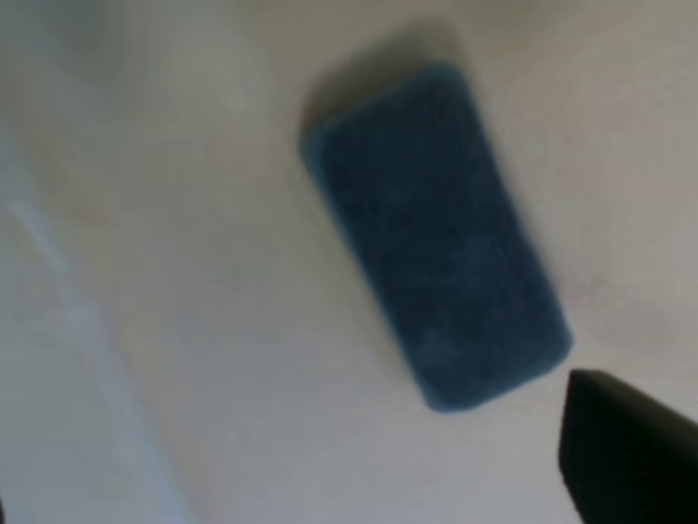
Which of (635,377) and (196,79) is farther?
(635,377)

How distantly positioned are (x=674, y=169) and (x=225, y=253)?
16.1 cm

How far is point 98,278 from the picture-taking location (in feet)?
0.740

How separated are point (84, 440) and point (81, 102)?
12.0cm

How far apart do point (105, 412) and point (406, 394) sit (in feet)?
0.361

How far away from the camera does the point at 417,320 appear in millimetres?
245

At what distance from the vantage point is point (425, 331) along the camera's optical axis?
24.7 centimetres

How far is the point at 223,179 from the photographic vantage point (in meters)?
0.220

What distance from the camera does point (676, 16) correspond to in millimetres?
222

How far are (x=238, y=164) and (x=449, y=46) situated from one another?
0.256ft

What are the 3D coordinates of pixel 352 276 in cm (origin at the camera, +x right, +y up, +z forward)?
(-0.1, 0.0, 23.7)

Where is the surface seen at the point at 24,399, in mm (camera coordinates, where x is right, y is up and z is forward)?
(-116, -43, 236)

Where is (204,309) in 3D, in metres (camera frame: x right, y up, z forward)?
(-0.053, -0.012, 0.234)

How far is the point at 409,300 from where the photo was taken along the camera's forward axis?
0.792 feet

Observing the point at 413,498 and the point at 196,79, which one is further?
the point at 413,498

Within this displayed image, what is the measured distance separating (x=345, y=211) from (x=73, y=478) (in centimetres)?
14.1

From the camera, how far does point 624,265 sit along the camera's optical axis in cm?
25.0

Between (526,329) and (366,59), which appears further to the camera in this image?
(526,329)

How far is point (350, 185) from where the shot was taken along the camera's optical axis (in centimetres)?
22.4

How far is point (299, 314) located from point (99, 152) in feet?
0.278

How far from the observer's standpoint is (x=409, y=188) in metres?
0.227
